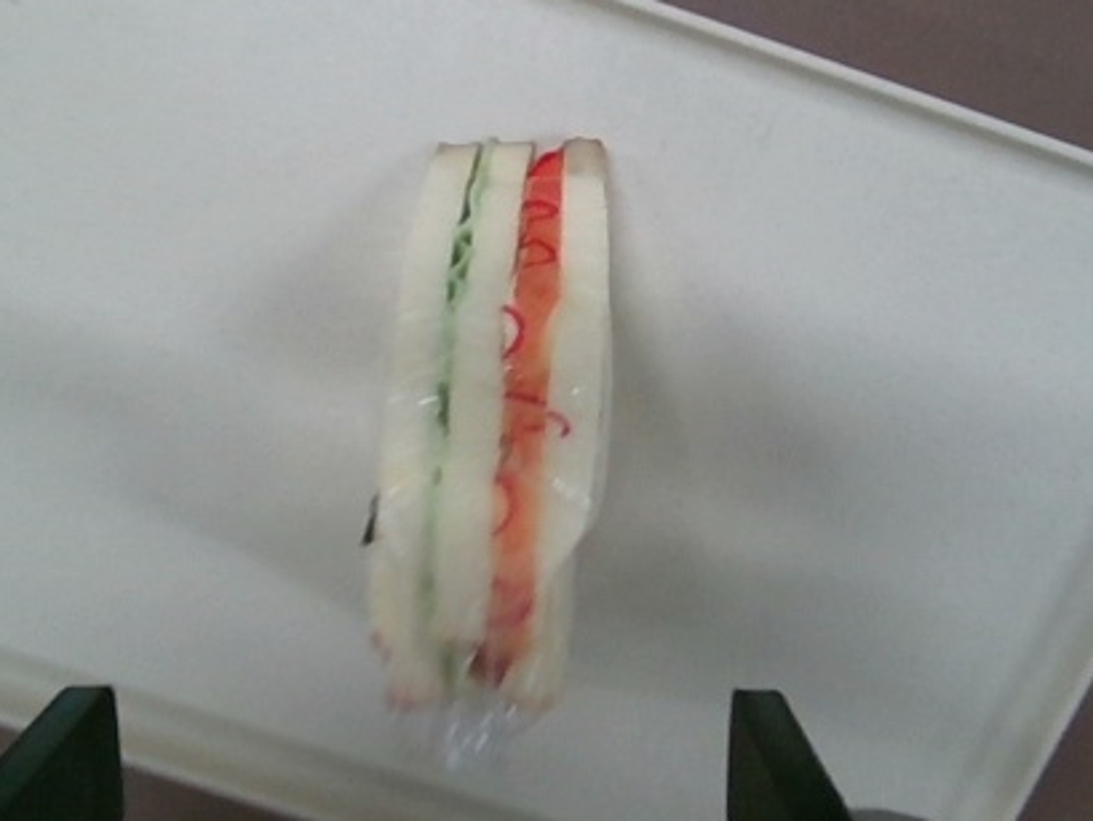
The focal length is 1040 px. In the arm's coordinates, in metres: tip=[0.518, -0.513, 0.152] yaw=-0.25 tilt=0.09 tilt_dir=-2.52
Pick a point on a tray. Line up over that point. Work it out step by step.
Tray: at (907, 386)
Going straight down, the gripper lands at: (464, 562)
Error right in the picture ≈ 0.119 m
Error up in the picture ≈ 0.016 m
Picture right, in the arm's axes = (cos(yaw), sin(yaw)) = (cos(-0.25), sin(-0.25)) = (0.969, -0.247)
Picture up, in the arm's axes = (-sin(yaw), cos(yaw)) = (0.247, 0.969)
Move = error right · picture right + error up · picture up = 0.119 · (0.969, -0.247) + 0.016 · (0.247, 0.969) = (0.119, -0.014) m
New position = tip + move = (0.518, -0.513) + (0.119, -0.014) = (0.637, -0.527) m
Length of the move = √(0.119² + (-0.014)²) = 0.120 m
Lined up to begin with (within 0.02 m)? 0.120 ≥ 0.02, so no
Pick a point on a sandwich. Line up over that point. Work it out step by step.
Sandwich: at (490, 426)
Going straight down, the gripper lands at: (464, 562)
Error right in the picture ≈ 0.004 m
Error up in the picture ≈ 0.023 m
Picture right, in the arm's axes = (cos(yaw), sin(yaw)) = (cos(-0.25), sin(-0.25)) = (0.969, -0.247)
Picture up, in the arm's axes = (-sin(yaw), cos(yaw)) = (0.247, 0.969)
Move = error right · picture right + error up · picture up = 0.004 · (0.969, -0.247) + 0.023 · (0.247, 0.969) = (0.010, 0.021) m
New position = tip + move = (0.518, -0.513) + (0.010, 0.021) = (0.528, -0.492) m
Length of the move = √(0.010² + 0.021²) = 0.023 m
Lined up to begin with (within 0.02 m)? 0.023 ≥ 0.02, so no
